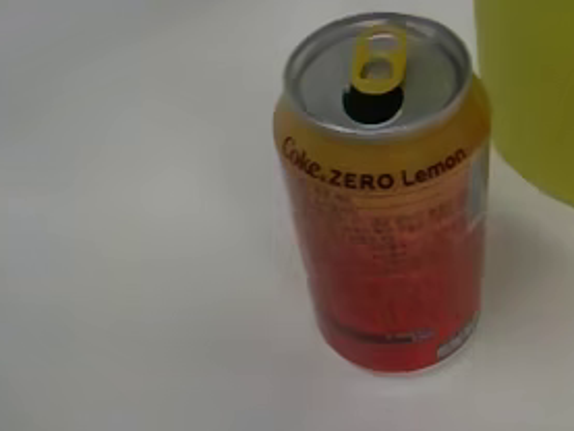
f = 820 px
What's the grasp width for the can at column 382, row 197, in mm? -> 60 mm or so.
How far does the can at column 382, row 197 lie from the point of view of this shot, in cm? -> Its depth is about 22.7 cm.
